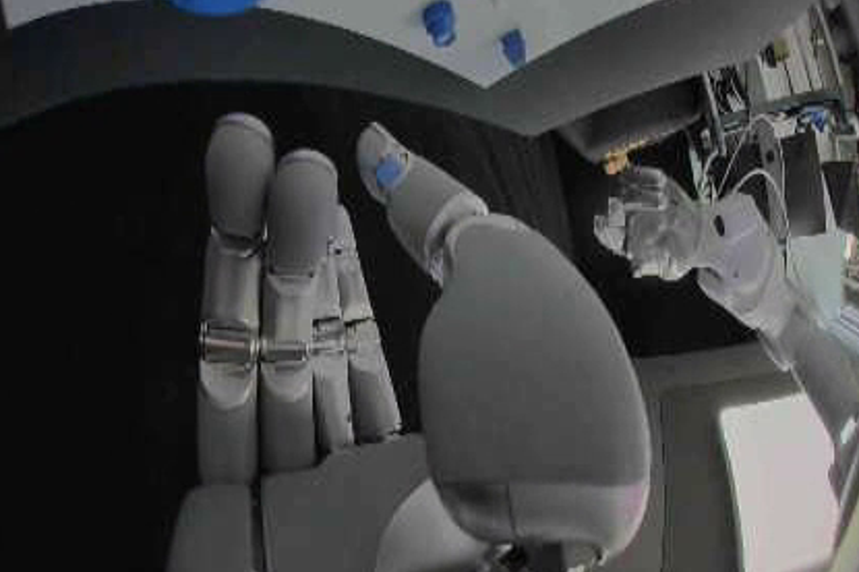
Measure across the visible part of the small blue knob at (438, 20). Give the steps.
Actual size ≈ 2.5 cm
Opposite edges: (438, 1), (438, 46)
Size in pixels = 46 − 1 = 45 px
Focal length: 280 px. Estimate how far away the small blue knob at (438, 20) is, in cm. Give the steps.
Distance from the camera = focal length × actual size ÷ size in pixels = 280 × 2.5 ÷ 45 = 15.6 cm
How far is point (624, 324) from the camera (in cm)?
218.4
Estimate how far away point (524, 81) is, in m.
0.32
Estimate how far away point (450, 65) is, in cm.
23.0
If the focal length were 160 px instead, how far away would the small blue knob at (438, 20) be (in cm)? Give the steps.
Distance from the camera = focal length × actual size ÷ size in pixels = 160 × 2.5 ÷ 45 = 8.9 cm
